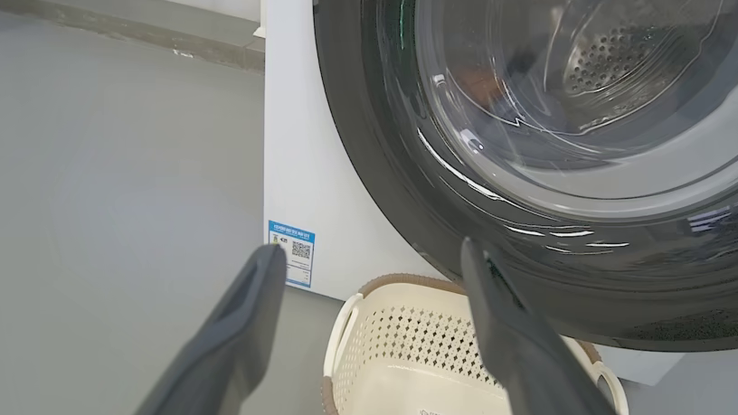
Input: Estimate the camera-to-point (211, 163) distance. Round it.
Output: approximately 90 centimeters
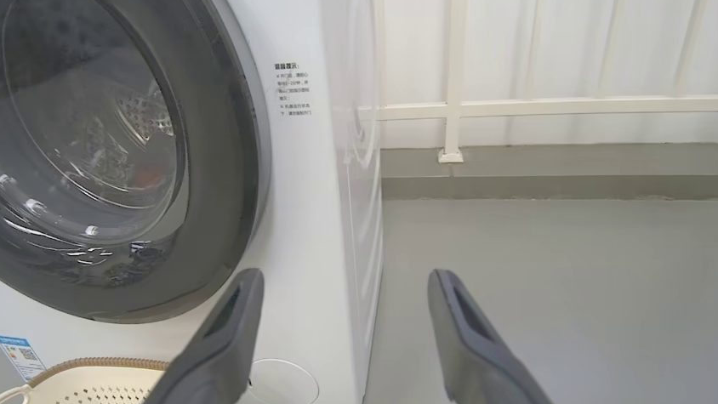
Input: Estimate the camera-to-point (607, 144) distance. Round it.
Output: approximately 129 centimeters
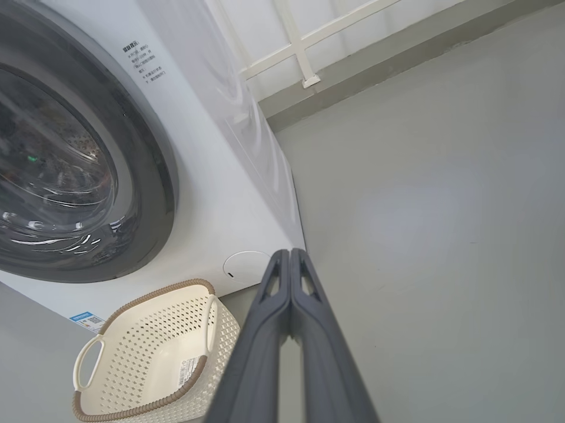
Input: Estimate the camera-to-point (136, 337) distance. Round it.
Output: approximately 61 centimeters
